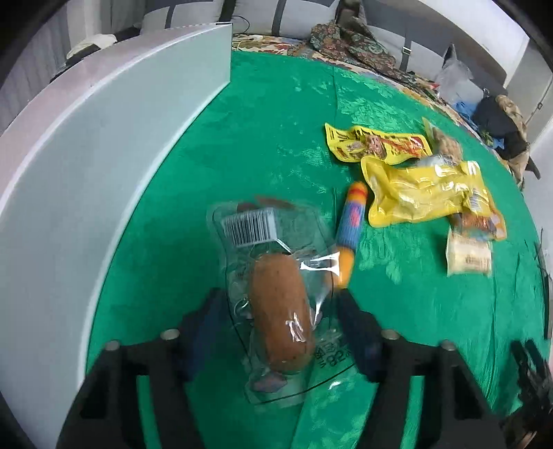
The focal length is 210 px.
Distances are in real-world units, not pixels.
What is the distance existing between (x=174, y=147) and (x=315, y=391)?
0.228 meters

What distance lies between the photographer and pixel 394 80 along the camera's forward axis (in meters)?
0.613

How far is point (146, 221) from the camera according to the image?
13.9 cm

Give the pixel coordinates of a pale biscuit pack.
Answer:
(468, 255)

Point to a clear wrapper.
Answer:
[282,307]

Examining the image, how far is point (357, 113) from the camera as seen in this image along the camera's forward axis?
0.810ft

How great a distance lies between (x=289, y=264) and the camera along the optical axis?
0.326 ft

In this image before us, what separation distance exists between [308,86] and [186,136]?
0.206 m

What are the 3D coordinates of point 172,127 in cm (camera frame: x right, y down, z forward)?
(-9.9, -10.3, 16.3)

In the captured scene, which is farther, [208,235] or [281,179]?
[281,179]

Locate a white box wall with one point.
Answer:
(103, 137)

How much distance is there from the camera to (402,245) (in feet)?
0.520

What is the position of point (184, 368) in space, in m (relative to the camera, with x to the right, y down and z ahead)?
(-0.034, 0.048, 0.061)

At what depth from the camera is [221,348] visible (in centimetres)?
11.0

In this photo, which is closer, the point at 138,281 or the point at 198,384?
the point at 198,384

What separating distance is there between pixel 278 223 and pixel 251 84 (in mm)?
257

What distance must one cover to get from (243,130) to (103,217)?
0.153m

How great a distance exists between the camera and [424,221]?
17.4cm

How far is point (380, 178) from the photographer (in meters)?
0.163

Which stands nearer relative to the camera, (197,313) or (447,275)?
(197,313)
